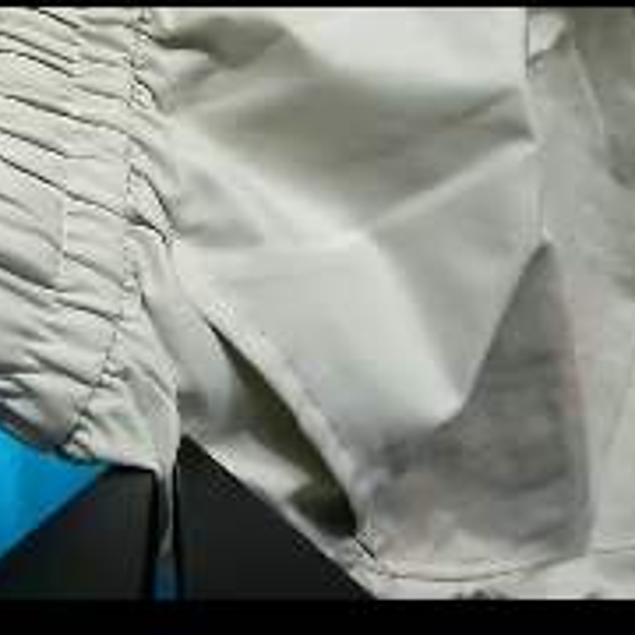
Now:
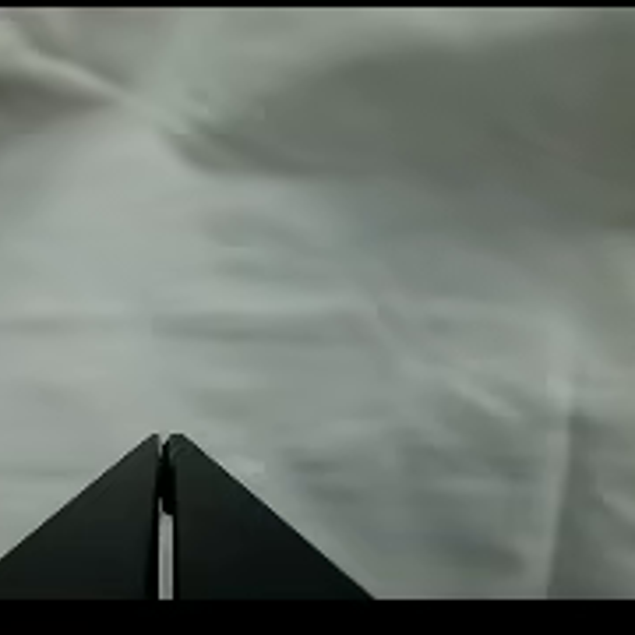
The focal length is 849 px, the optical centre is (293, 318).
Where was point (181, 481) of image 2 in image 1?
on the gripper
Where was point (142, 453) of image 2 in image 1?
on the gripper
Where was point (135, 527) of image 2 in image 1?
on the gripper
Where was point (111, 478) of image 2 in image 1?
on the gripper
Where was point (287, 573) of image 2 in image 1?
on the gripper
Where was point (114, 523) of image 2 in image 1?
on the gripper
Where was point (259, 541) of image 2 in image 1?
on the gripper
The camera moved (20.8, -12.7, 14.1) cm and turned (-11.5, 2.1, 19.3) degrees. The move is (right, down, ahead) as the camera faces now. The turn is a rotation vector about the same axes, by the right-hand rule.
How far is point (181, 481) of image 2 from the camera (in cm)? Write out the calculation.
In image 1: it moves with the camera, so can't triangulate
Depth ≈ 13.7 cm
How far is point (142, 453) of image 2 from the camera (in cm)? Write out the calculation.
In image 1: it moves with the camera, so can't triangulate
Depth ≈ 15.0 cm
